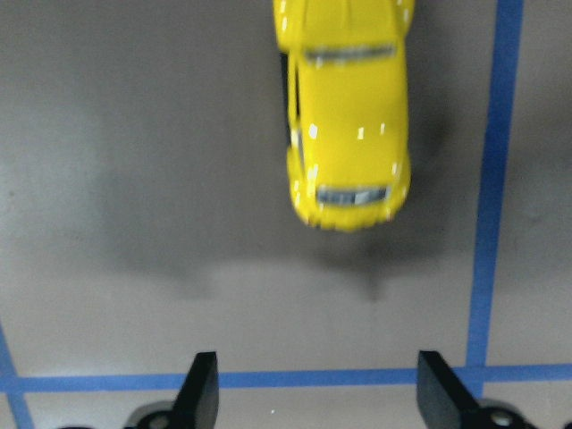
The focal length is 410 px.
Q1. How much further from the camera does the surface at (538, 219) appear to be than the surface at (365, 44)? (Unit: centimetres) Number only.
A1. 5.2

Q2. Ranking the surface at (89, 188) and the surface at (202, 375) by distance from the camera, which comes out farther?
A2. surface at (89, 188)

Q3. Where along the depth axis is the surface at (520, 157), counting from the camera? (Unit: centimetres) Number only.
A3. 18.3

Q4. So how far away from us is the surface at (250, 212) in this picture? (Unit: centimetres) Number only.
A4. 19.6

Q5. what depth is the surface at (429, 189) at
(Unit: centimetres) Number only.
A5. 18.9

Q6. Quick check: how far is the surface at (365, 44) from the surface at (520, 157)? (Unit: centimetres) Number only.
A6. 9.4

